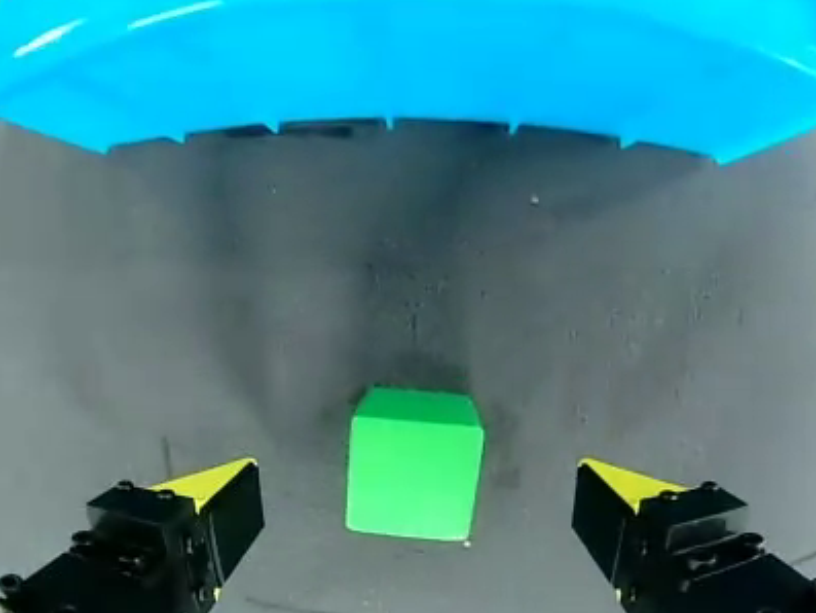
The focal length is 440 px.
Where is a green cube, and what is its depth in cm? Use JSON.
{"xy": [412, 465], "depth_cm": 9.2}
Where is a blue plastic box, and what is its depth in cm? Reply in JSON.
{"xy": [418, 33], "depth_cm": 6.5}
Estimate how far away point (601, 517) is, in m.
0.089
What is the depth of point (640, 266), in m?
0.117
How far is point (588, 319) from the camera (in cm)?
11.8
